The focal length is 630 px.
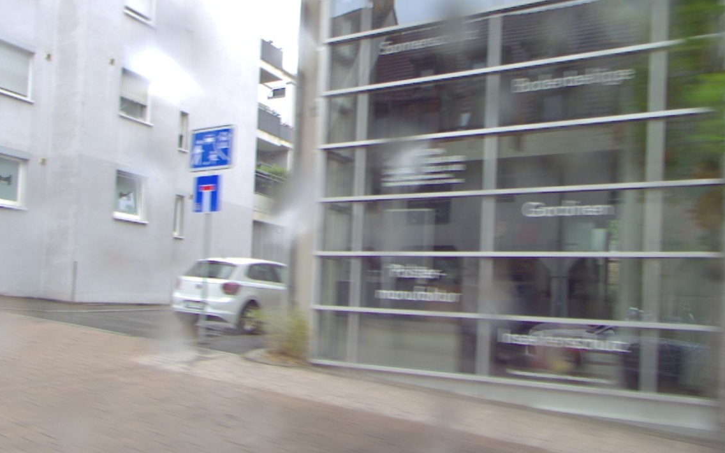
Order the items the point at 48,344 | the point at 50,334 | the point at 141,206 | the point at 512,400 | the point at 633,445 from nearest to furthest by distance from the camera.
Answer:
the point at 633,445 → the point at 512,400 → the point at 48,344 → the point at 50,334 → the point at 141,206

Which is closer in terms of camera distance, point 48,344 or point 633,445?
point 633,445

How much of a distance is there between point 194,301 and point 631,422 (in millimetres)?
8142

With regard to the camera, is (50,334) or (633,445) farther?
(50,334)

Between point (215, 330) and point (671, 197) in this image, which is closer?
point (671, 197)

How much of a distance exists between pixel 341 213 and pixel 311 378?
2631 mm

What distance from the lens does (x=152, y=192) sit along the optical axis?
18.1m

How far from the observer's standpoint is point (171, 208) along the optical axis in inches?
739

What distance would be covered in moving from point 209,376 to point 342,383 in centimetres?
160

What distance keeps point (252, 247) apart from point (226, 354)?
603 inches

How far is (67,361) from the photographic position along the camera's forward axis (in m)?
7.46

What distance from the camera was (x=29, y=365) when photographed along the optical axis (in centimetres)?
700

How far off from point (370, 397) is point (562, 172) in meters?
5.79

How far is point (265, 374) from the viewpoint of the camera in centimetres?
781

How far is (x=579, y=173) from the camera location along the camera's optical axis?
1092cm

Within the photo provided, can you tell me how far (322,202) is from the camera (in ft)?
28.7

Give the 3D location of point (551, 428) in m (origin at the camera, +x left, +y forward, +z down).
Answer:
(-1.89, 6.25, 1.96)

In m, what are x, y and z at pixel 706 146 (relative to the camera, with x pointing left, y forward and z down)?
(-1.90, 3.62, -0.42)

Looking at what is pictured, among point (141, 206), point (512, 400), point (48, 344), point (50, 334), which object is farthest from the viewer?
point (141, 206)

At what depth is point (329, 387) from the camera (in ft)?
24.1

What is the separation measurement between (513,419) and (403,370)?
1.74 m

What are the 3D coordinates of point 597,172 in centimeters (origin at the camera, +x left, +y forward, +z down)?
(-392, 1082, -85)

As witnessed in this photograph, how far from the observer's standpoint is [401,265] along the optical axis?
8776 millimetres
